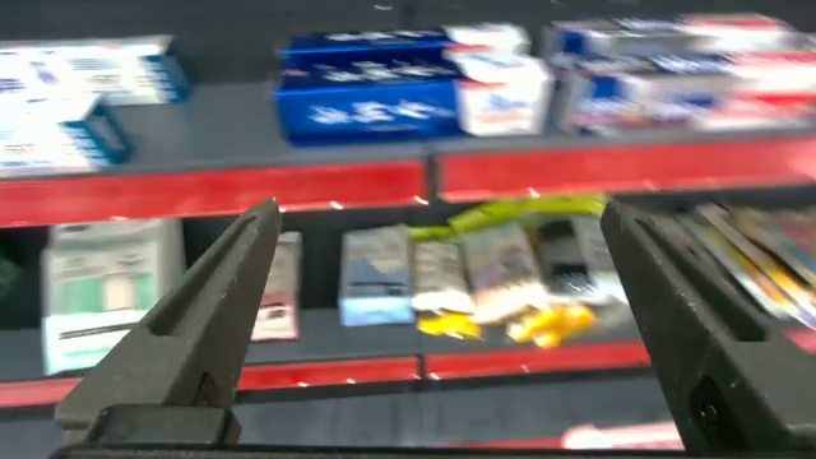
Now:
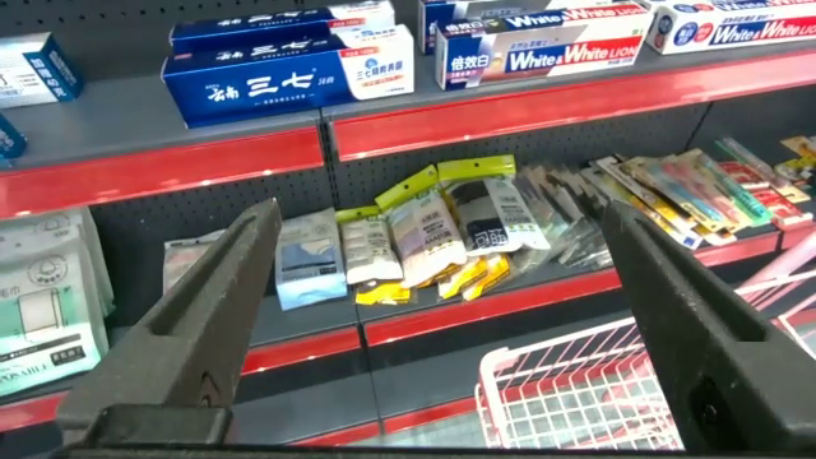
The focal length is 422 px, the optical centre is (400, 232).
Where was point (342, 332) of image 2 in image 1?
[401, 359]
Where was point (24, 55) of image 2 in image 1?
[142, 57]
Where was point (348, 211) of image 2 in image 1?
[421, 229]
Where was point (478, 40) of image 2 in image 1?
[620, 84]
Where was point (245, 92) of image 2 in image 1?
[355, 117]
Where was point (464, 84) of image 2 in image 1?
[595, 131]
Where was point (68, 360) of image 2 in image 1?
hidden
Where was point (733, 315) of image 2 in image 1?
on the gripper
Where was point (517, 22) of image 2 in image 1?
[669, 65]
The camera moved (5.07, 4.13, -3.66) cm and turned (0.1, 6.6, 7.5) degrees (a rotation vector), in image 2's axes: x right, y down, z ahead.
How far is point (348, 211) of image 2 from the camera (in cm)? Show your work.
In image 1: (421, 229)
Lens distortion: small
Corrected for the turn = (421, 229) rotated by (-0.1, -6.6, -7.5) degrees = (372, 230)
Parallax in x = 372 - 348 = 24 px
Pixels from centre = 372 - 400 = -28 px
Depth = (focal length * move right - pixels from centre * move ahead) / parallax = (422 * 5.07 - (-28) * (-3.66)) / 24 = (2139.54 - 102.48) / 24 = 2037.06 / 24 = 84.9 cm
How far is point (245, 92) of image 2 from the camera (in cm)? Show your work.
In image 1: (355, 117)
Lens distortion: small
Corrected for the turn = (355, 117) rotated by (-0.1, -6.6, -7.5) degrees = (290, 126)
Parallax in x = 290 - 245 = 45 px
Pixels from centre = 290 - 400 = -110 px
Depth = (focal length * move right - pixels from centre * move ahead) / parallax = (422 * 5.07 - (-110) * (-3.66)) / 45 = (2139.54 - 402.6) / 45 = 1736.94 / 45 = 38.6 cm
